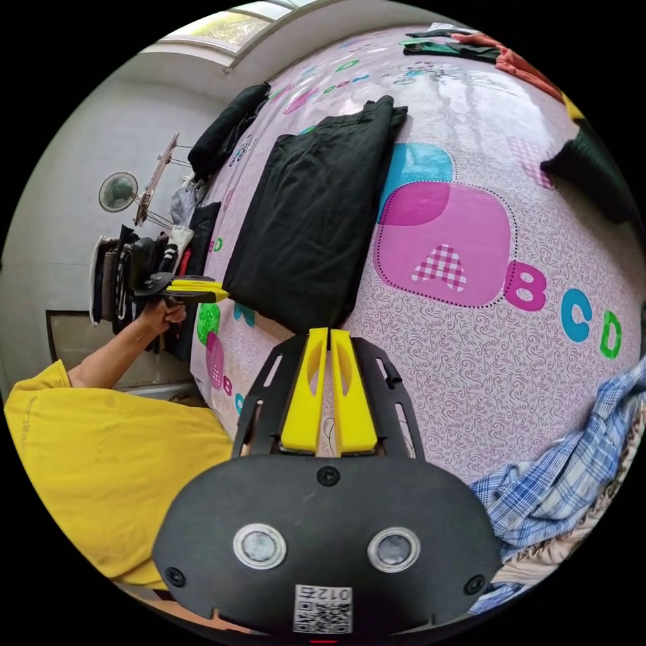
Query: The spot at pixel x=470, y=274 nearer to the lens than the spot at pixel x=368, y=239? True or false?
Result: True.
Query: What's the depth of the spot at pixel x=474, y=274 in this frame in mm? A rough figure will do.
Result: 124 mm.
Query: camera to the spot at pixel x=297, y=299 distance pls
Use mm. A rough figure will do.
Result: 211 mm.
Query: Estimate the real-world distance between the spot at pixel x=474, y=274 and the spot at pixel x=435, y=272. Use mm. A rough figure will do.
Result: 34 mm.
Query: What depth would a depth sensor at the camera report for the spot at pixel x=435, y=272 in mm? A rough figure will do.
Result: 144 mm.
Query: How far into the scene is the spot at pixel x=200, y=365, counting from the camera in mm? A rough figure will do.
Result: 461 mm.
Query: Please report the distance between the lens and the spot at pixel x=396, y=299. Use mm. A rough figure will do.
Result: 168 mm.
